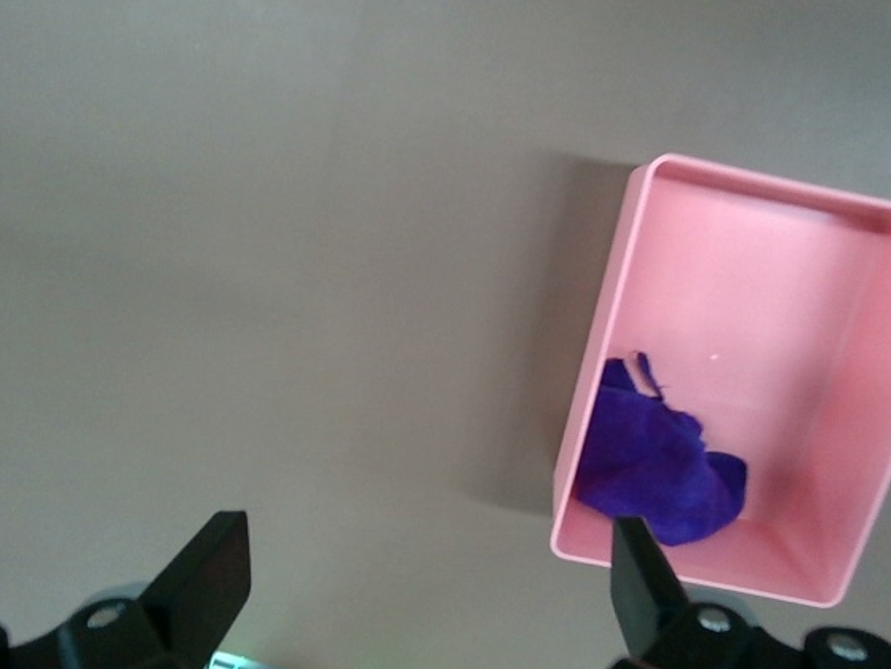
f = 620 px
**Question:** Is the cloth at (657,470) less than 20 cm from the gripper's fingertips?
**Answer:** no

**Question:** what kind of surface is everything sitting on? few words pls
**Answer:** plain, smooth grey surface

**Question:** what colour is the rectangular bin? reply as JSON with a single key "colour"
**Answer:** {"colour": "pink"}

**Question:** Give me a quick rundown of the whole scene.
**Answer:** A pink rectangular bin sits on a plain grey surface at the right, with a crumpled purple-blue cloth inside it. Two black gripper fingers poke in from the bottom edge, and the left side of the surface is mostly empty. There's also a small bright cyan-white bit of something at the bottom edge near the left finger.

